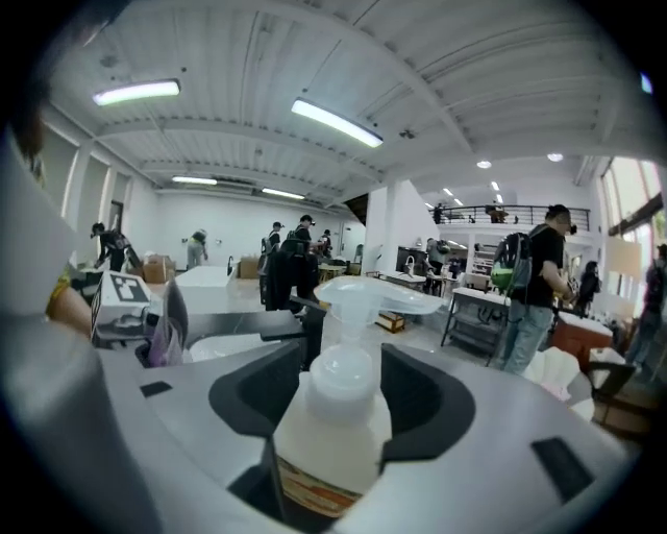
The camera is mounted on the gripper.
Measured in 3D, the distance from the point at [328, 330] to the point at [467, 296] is 190.7 cm.
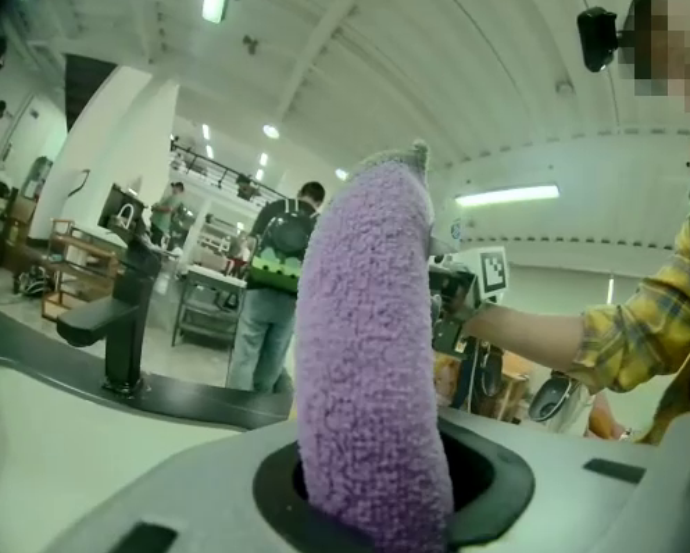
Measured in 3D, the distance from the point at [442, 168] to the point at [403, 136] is 68.9 cm.
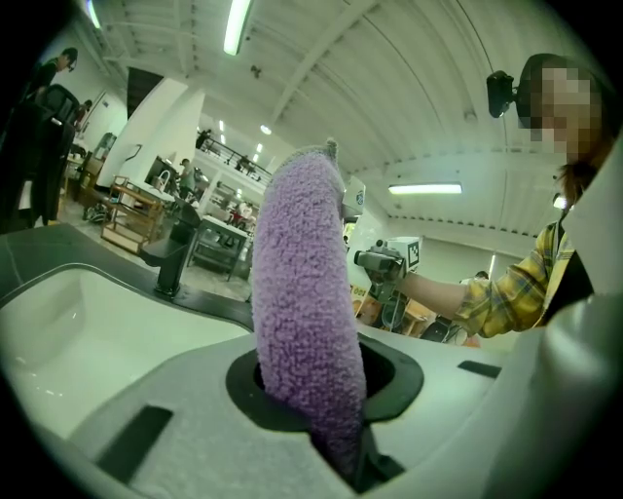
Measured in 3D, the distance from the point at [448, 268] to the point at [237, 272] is 468.0 cm.
